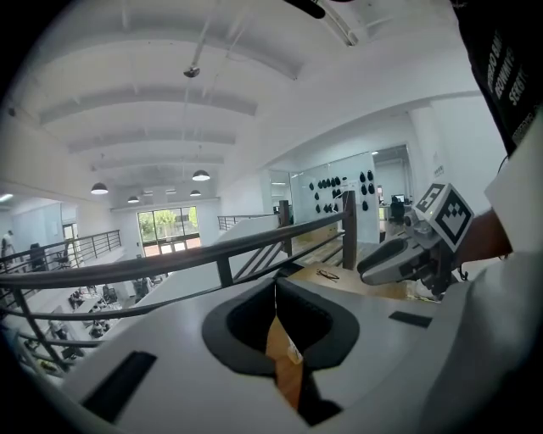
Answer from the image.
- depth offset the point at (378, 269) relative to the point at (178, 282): -1.40m.
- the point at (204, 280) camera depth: 1.75m.
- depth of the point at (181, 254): 0.47m.
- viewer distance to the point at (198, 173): 3.23m.
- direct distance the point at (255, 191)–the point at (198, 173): 1.76m.
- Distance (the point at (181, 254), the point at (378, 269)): 0.64m.
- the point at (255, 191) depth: 3.76m.
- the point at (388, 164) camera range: 4.46m.
